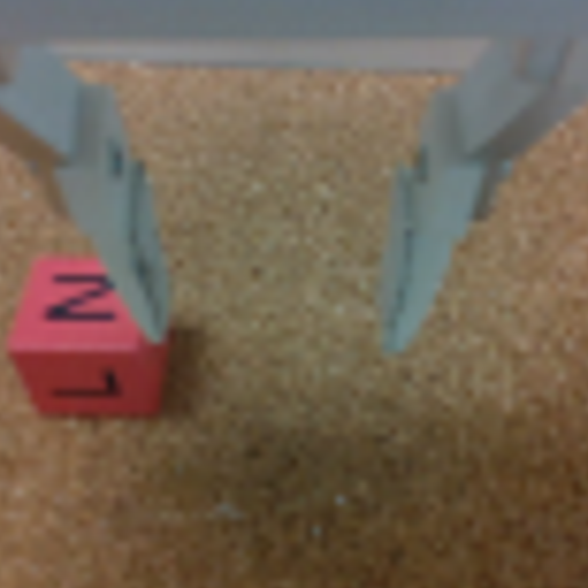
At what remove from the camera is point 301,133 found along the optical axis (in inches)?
12.63

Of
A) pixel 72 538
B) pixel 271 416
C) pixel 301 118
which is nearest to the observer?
pixel 72 538

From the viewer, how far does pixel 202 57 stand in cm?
35.3

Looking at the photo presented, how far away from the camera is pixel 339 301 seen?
26.6 centimetres

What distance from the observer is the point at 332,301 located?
26.6 centimetres

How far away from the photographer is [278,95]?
1.104ft

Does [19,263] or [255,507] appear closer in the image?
[255,507]

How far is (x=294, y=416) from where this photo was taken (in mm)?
238

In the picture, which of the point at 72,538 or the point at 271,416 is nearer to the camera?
the point at 72,538

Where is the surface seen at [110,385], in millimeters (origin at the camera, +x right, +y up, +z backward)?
(-51, -26, -224)

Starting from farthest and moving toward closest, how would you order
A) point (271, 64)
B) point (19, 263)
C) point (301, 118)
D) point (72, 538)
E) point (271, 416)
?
1. point (271, 64)
2. point (301, 118)
3. point (19, 263)
4. point (271, 416)
5. point (72, 538)

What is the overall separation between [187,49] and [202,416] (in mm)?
188

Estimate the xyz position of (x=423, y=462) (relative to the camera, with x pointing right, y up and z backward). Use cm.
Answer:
(3.7, -4.8, -22.8)

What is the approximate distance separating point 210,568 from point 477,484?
76 millimetres

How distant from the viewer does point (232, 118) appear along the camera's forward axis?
1.074ft

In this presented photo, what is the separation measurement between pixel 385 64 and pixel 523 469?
0.194m

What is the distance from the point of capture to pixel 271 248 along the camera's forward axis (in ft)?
0.925

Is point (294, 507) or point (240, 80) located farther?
point (240, 80)

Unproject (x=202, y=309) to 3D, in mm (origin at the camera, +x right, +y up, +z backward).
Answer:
(-30, -5, -264)

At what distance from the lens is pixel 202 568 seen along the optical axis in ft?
0.685

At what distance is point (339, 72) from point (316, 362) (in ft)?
0.494

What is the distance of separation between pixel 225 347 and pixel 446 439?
0.074m

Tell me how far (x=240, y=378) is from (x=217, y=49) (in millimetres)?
174
